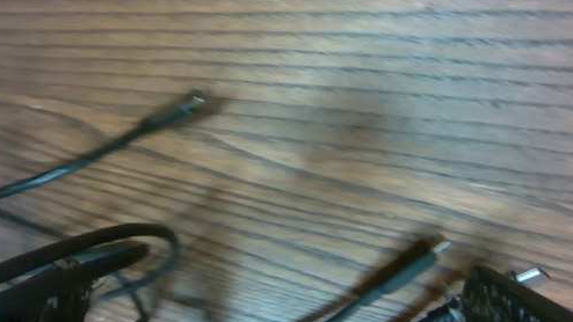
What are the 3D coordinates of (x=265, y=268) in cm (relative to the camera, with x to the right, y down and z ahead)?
(-0.9, 4.5, 16.2)

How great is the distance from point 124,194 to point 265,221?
6.7cm

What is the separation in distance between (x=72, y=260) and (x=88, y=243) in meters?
0.013

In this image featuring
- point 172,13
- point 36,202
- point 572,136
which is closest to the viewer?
point 572,136

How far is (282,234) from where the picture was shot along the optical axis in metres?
0.159

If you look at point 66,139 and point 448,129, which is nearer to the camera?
point 448,129

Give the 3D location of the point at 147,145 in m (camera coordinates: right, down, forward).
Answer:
(-0.062, -0.007, 0.168)

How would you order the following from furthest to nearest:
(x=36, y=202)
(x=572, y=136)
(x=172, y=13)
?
1. (x=36, y=202)
2. (x=172, y=13)
3. (x=572, y=136)

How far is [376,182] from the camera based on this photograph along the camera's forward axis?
15.1cm

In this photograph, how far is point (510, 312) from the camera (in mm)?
77

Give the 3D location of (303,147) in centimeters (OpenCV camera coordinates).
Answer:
(0.7, -0.6, 15.5)

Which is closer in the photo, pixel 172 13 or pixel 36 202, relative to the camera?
pixel 172 13

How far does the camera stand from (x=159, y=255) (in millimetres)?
171

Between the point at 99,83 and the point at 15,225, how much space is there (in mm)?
84

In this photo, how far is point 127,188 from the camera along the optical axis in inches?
6.75

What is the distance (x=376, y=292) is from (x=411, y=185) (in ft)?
0.149

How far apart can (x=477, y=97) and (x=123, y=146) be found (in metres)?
0.150

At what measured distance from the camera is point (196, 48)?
16.0 centimetres

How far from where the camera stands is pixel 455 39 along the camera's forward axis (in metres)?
0.141

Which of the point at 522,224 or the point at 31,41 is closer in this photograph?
the point at 522,224

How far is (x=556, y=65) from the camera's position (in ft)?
0.445

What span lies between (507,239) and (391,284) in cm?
4.7

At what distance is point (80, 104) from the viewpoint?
0.173 metres
